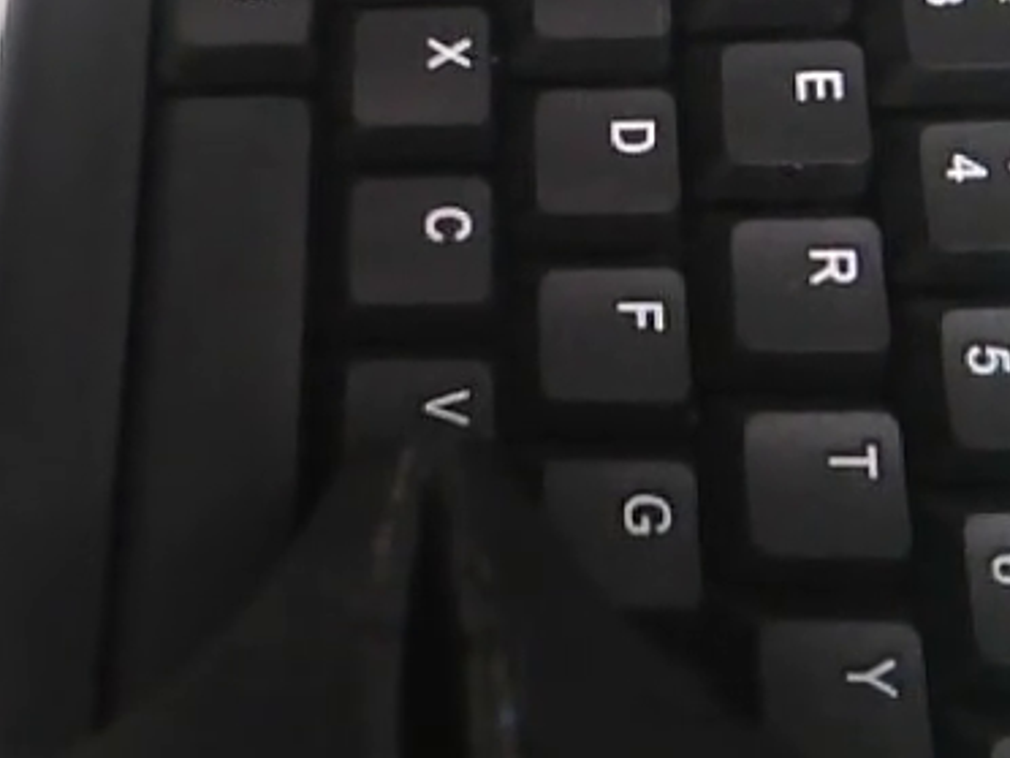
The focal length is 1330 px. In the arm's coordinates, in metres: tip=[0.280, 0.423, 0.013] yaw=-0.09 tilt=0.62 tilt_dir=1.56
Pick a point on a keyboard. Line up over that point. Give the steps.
Keyboard: pixel (693, 71)
Spot straight below the gripper: (429, 611)
Offset right in the image ~ 0.027 m
Offset up in the image ~ 0.055 m
Image right, in the arm's axes = (cos(yaw), sin(yaw)) = (cos(-0.09), sin(-0.09)) = (0.996, -0.090)
Image up, in the arm's axes = (-sin(yaw), cos(yaw)) = (0.090, 0.996)
Move = offset right * image right + offset up * image up = 0.027 * (0.996, -0.090) + 0.055 * (0.090, 0.996) = (0.032, 0.052) m
New position = tip + move = (0.280, 0.423) + (0.032, 0.052) = (0.312, 0.475) m
Distance to move = sqrt(0.032**2 + 0.052**2) = 0.061 m
Already lined up (within 0.02 m)? 0.061 >= 0.02, so no
